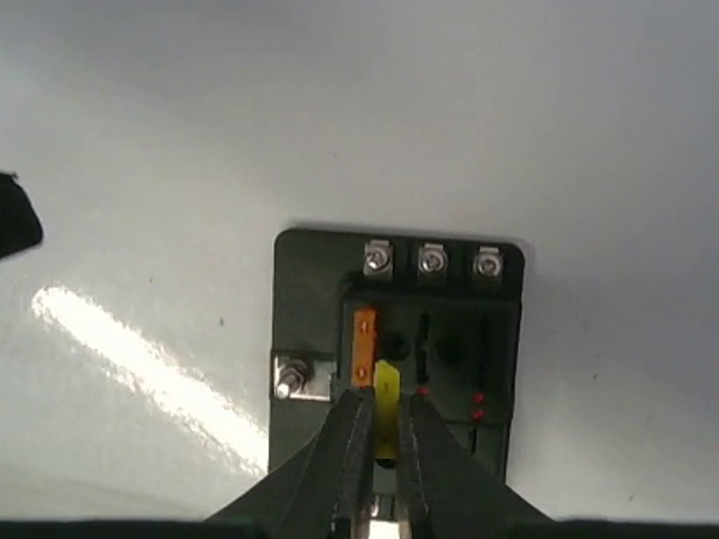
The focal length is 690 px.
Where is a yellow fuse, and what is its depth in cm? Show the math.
Position in the image: (386, 379)
Endpoints: (386, 361), (386, 461)
Span in pixels = 461 − 361 = 100 px
True span ≈ 2.2 cm
Distance = focal length × true span / span in pixels = 690 × 2.2 / 100 = 15.2 cm
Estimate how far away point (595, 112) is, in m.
0.18
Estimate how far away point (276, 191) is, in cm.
19.8
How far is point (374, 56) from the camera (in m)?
0.19
